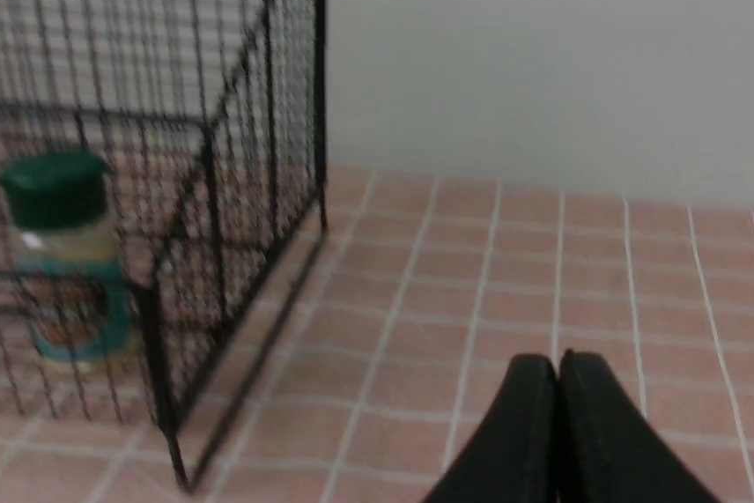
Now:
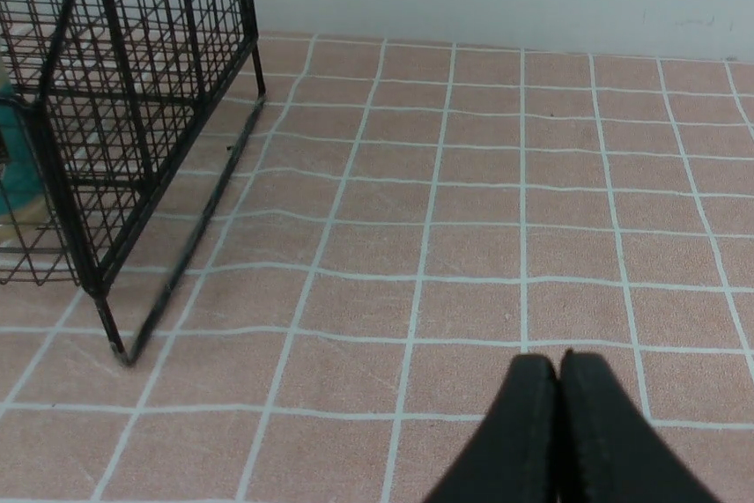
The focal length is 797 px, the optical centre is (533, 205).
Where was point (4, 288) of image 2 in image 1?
[86, 415]
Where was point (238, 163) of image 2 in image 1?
[297, 297]
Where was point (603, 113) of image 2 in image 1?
[635, 260]
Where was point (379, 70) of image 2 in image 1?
[429, 208]
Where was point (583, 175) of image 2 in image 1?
[612, 322]
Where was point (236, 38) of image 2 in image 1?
[305, 181]
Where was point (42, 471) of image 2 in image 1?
out of view
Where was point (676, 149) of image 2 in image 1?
[702, 299]
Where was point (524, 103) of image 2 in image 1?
[561, 246]
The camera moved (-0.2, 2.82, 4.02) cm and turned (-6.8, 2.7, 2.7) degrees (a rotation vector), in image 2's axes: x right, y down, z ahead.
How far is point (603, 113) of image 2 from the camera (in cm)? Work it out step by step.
In image 1: (635, 260)
Lens distortion: small
With the camera's turn undone = (635, 260) rotated by (6.8, -2.7, -2.7) degrees = (597, 161)
Parallax in y = 161 − 113 = 48 px
Pixels from centre = 161 − 205 = -44 px
Depth = (focal length × move down − pixels from centre × move ahead) / parallax = (797 × 2.82 − (-44) × 4.02) / 48 = (2247.54 − (-176.88)) / 48 = 2424.42 / 48 = 50.5 cm
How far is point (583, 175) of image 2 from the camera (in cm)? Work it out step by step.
In image 1: (612, 322)
Lens distortion: small
With the camera's turn undone = (612, 322) rotated by (6.8, -2.7, -2.7) degrees = (577, 223)
Parallax in y = 223 − 175 = 48 px
Pixels from centre = 223 − 205 = 18 px
Depth = (focal length × move down − pixels from centre × move ahead) / parallax = (797 × 2.82 − 18 × 4.02) / 48 = (2247.54 − 72.36) / 48 = 2175.18 / 48 = 45.3 cm
